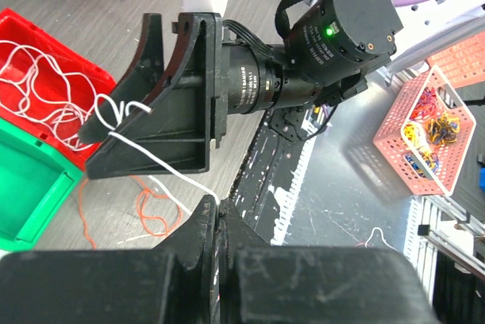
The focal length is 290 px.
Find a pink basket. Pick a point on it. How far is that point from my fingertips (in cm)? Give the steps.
Where the fingertips would meet: pixel (215, 200), depth ≈ 14.9 cm
Pink basket: pixel (393, 144), depth ≈ 68.8 cm
Forward = object depth − fingertip depth = 68.8 − 14.9 = 53.9 cm
Right of the fingertips ≈ 41.1 cm
Down from the fingertips ≈ -6.6 cm
Distance = √(forward² + right² + down²) = √(53.9² + 41.1² + (-6.6)²) = 68.1 cm
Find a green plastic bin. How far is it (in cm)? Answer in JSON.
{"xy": [5, 180], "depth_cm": 38.0}
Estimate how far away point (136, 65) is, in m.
0.237
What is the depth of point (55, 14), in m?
0.451
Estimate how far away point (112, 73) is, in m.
0.474
